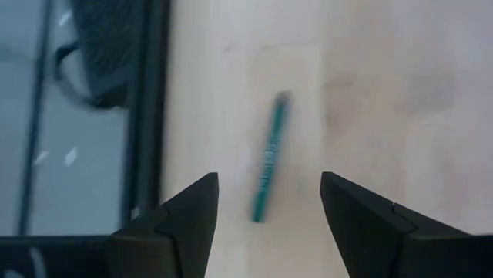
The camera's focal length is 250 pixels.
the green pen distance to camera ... 17.7 cm
